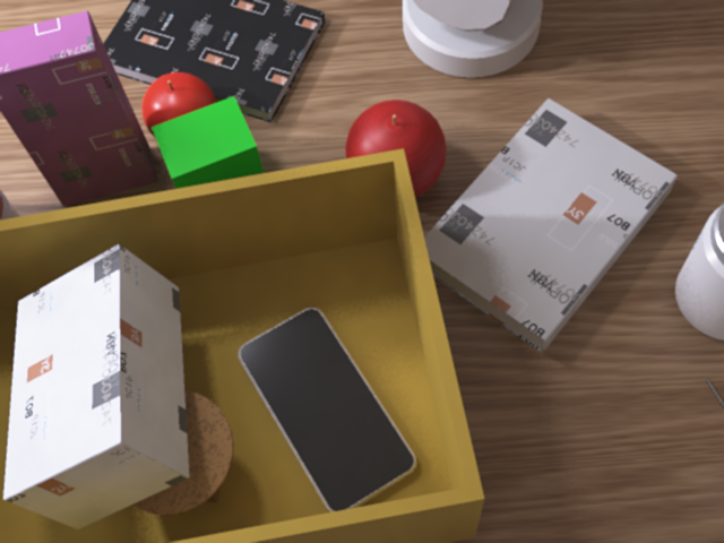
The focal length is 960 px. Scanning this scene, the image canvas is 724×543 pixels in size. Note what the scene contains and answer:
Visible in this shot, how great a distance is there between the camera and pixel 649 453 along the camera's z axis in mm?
716

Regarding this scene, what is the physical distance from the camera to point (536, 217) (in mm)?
780

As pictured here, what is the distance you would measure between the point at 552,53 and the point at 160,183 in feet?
1.23

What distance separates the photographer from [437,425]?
731 millimetres

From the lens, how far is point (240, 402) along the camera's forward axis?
748 millimetres

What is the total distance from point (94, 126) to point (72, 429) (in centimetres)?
25.9

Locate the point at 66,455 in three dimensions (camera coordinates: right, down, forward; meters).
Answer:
(-0.186, 0.116, 0.607)

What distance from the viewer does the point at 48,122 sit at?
2.425 ft

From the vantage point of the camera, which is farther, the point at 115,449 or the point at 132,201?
the point at 132,201

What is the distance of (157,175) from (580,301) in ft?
1.24

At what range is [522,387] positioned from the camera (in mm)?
744

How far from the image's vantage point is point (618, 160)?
2.624ft

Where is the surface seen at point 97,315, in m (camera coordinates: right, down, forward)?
(-0.181, 0.030, 0.660)

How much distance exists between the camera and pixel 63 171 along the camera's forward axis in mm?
796

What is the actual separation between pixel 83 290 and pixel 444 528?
30.1cm

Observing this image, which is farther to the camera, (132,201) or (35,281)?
(35,281)

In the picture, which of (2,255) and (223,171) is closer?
(2,255)
